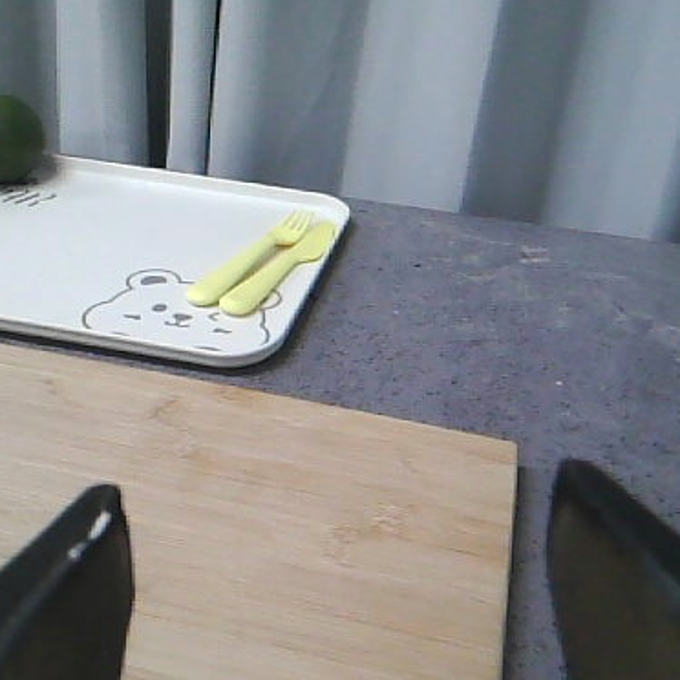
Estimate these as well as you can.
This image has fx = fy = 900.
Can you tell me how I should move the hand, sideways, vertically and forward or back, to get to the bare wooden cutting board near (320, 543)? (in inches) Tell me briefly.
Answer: Shift 0.3 inches left, 6.0 inches down and 8.3 inches forward.
